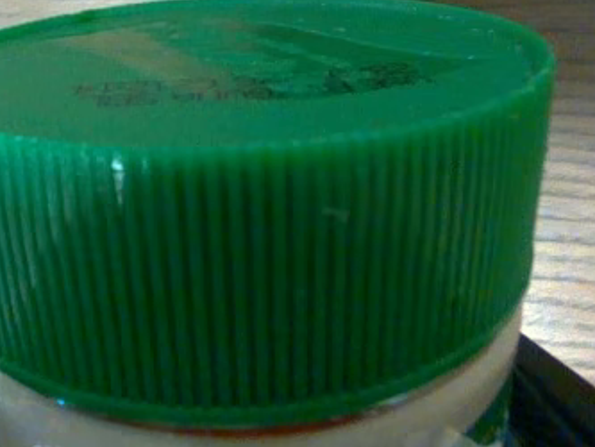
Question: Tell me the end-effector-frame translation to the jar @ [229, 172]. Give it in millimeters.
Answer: Travel 0 millimeters right, 48 millimeters up and 26 millimeters back.

